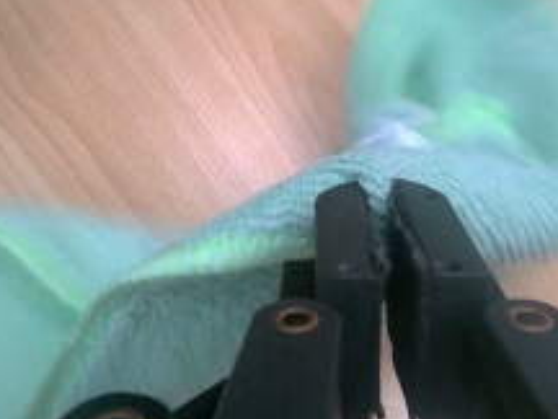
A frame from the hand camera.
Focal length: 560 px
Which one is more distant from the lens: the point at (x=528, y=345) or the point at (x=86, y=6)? point at (x=86, y=6)
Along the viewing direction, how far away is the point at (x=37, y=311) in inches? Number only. 9.1
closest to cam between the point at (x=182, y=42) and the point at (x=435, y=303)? point at (x=435, y=303)
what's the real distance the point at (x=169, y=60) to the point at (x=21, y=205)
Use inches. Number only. 3.8
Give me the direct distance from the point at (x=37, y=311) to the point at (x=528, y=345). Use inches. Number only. 8.2
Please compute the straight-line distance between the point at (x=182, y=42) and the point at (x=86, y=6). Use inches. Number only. 2.2
